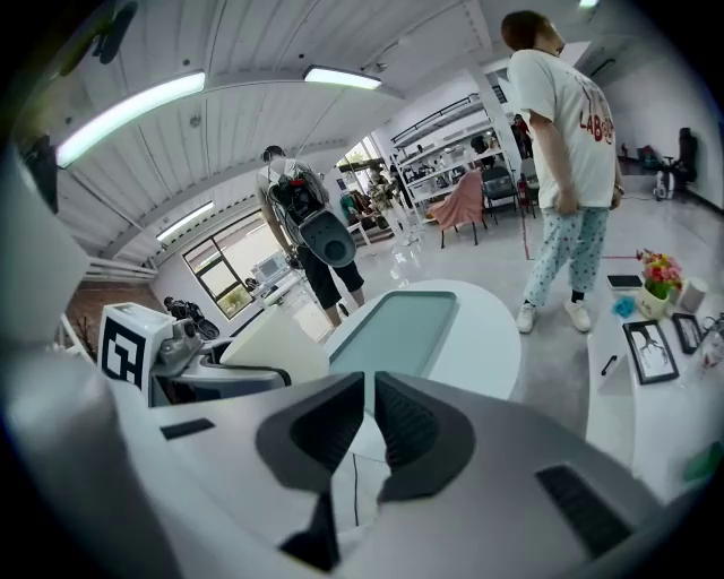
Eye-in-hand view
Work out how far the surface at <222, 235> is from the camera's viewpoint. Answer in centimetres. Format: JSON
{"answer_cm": 353.4}
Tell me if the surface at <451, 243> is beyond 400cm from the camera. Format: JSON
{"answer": false}
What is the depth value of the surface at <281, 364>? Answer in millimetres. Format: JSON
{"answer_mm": 134}
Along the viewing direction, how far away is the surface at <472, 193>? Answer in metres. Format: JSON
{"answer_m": 1.623}
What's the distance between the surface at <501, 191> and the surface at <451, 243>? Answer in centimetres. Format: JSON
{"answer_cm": 117.0}
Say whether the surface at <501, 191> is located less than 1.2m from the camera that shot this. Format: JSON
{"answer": false}
